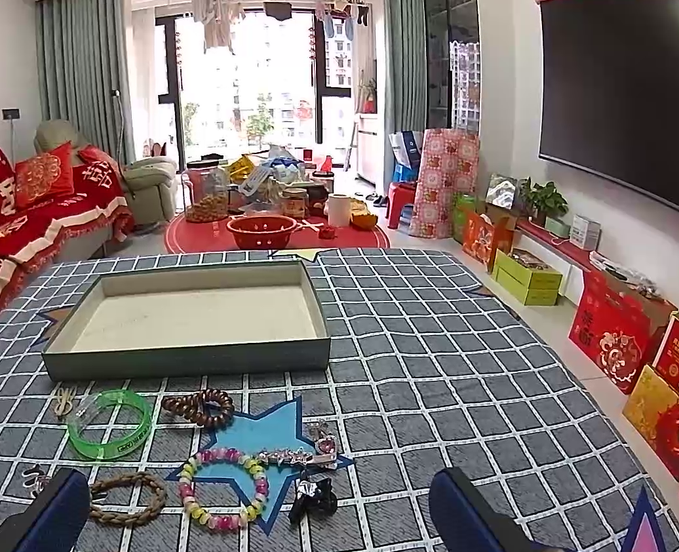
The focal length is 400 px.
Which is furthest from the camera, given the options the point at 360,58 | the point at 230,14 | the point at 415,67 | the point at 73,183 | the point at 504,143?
the point at 360,58

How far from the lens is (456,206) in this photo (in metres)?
2.753

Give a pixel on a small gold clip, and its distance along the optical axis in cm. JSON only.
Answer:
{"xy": [63, 400], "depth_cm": 29.7}

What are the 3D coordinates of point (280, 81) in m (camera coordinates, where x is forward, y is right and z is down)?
(4.457, -0.589, -2.376)

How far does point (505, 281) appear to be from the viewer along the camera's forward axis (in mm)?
2094

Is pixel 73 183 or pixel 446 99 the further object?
pixel 446 99

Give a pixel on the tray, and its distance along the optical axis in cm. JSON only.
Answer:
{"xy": [196, 351], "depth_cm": 34.7}

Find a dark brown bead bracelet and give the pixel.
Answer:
(201, 408)

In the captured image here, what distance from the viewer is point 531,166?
253.7 cm

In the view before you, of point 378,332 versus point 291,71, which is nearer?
point 378,332

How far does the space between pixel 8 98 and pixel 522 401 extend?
3523 mm

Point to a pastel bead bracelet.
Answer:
(224, 497)

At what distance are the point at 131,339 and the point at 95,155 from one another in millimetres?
2699

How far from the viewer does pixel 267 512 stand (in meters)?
0.229

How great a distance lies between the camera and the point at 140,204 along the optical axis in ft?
8.033

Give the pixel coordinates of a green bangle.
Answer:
[111, 425]

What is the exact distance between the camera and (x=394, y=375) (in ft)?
1.263

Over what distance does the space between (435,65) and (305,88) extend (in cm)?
191.6

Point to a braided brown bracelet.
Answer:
(128, 498)

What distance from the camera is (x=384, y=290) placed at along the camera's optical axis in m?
0.579

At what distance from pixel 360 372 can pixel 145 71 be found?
445.8 centimetres

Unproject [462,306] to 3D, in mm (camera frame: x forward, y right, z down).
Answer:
(544, 172, 36)

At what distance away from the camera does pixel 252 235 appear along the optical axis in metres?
0.973
